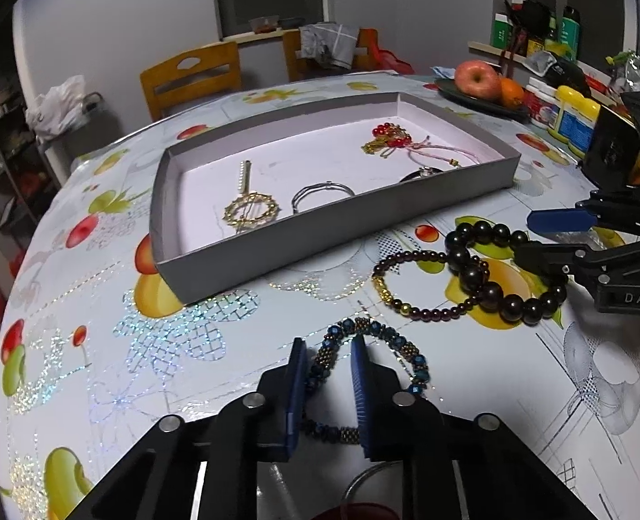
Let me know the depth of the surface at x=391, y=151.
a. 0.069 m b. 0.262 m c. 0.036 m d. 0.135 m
b
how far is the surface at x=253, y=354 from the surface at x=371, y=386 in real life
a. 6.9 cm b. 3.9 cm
a
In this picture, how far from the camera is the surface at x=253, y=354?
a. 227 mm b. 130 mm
b
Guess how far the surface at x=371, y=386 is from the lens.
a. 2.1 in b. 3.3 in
b
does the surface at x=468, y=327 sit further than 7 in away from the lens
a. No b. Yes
a
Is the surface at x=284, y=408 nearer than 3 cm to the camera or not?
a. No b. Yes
a
